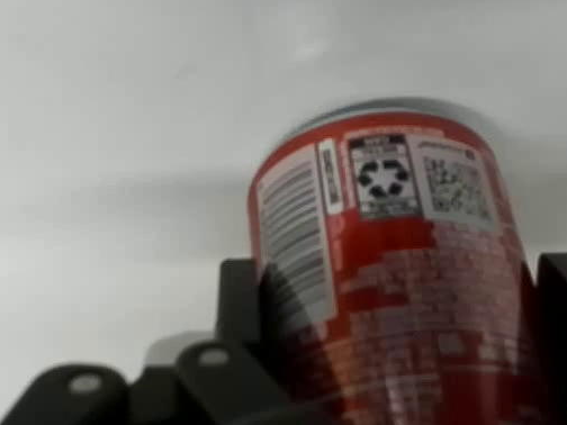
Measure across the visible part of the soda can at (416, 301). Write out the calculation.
True size ≈ 4.8 cm
Endpoints: (281, 337), (526, 272)
Size in pixels = sqrt((526 - 281)^2 + (337 - 272)^2) = 253 px
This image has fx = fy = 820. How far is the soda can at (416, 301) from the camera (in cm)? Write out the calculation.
Distance from the camera = focal length * true size / size in pixels = 820 * 4.8 / 253 = 15.6 cm
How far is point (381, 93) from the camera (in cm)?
17.1
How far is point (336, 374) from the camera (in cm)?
13.9
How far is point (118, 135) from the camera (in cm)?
17.5
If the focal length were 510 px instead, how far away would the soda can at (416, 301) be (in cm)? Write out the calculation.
Distance from the camera = focal length * true size / size in pixels = 510 * 4.8 / 253 = 9.7 cm
